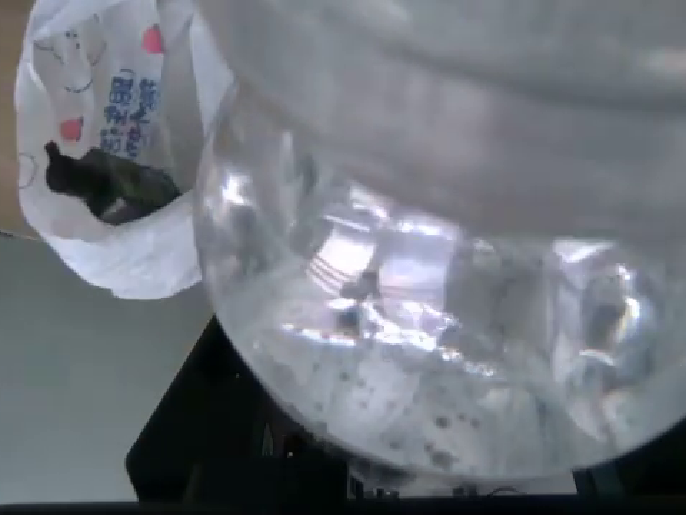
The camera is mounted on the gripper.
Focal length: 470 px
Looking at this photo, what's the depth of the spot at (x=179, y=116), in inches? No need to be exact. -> Roughly 21 in.
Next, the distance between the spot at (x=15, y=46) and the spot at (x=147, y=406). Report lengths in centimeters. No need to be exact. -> Best guess: 96 cm.
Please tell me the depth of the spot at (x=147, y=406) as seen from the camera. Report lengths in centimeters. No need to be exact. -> Close to 128 cm.
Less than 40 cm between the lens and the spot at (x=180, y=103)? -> no
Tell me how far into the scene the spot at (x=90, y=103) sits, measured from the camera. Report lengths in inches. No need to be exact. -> Close to 20 in.
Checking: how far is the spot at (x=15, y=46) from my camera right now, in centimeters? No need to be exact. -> It's about 60 cm away.
